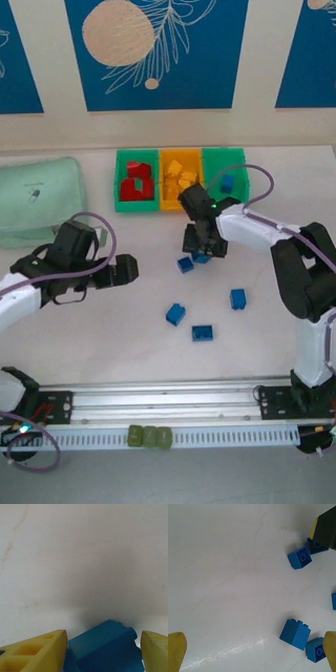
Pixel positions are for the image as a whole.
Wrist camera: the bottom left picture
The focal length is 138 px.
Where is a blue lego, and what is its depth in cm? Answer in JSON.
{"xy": [106, 651], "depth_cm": 8.5}
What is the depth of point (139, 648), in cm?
9.0
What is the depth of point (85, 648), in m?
0.09
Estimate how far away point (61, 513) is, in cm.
10.5
